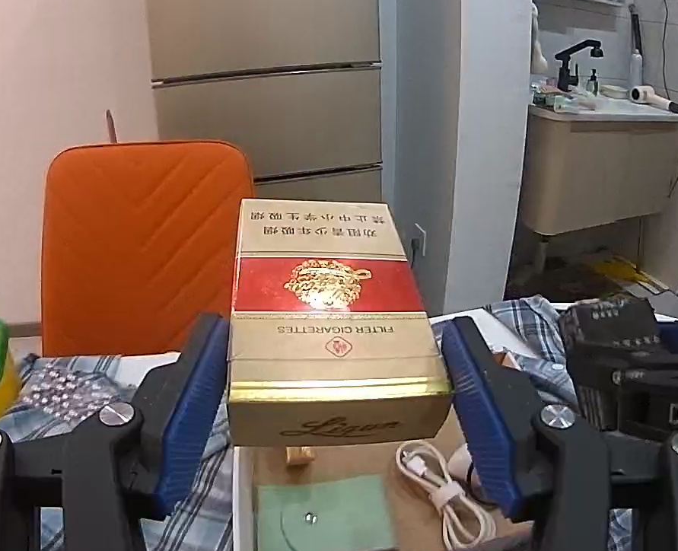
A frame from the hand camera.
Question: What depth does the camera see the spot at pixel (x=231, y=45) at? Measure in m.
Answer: 0.872 m

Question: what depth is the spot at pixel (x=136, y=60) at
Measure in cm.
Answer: 125.0 cm

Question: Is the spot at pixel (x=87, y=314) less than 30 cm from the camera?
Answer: No

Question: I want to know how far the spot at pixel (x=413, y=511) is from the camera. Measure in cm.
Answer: 31.7 cm

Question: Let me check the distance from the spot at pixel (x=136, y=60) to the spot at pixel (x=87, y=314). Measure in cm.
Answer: 96.9 cm

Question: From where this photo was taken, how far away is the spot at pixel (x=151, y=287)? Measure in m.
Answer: 0.652 m

